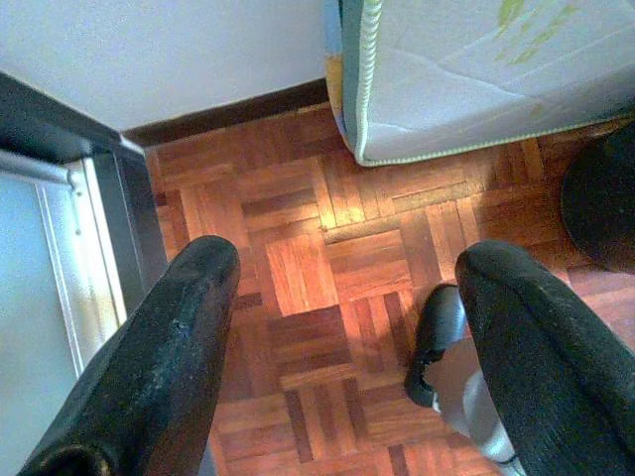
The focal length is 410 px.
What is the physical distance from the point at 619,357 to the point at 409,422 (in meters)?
0.666

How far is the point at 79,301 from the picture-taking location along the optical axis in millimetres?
555

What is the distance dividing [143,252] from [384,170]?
0.397 meters

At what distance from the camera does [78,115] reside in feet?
1.719

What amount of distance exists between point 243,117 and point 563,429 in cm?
64.5

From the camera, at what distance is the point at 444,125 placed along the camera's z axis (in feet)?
1.501

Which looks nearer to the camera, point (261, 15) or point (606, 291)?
point (261, 15)

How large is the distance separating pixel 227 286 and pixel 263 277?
0.591m

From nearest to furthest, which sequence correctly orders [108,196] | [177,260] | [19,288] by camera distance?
1. [177,260]
2. [19,288]
3. [108,196]

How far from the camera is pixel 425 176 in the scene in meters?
0.647

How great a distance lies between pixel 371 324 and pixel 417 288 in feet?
0.313

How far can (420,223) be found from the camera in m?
0.650

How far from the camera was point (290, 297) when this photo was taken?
2.199 feet

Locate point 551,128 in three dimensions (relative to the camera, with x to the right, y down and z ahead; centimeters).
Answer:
(35.8, -17.0, 61.1)

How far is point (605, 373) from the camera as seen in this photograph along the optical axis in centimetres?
5.8

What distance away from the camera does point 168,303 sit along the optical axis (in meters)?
0.068

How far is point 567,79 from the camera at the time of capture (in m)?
0.373

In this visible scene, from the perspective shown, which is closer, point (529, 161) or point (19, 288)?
point (19, 288)

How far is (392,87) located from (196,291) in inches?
10.76

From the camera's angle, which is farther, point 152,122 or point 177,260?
point 152,122

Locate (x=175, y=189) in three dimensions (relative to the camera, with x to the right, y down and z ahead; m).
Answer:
(-0.241, -0.083, 0.681)

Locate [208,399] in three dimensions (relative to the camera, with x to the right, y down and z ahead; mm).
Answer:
(-21, 30, 76)

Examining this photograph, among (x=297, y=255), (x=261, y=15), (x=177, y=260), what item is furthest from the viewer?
(x=297, y=255)
